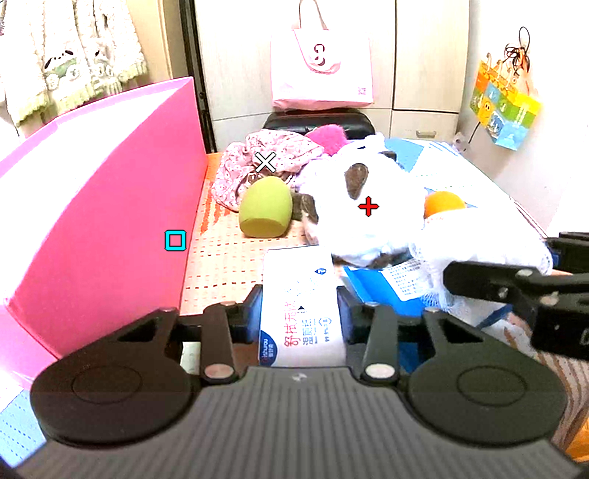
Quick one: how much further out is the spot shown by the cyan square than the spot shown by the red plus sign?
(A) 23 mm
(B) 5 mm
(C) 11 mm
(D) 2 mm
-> (A)
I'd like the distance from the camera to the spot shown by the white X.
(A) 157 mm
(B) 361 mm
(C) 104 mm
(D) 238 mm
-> (D)
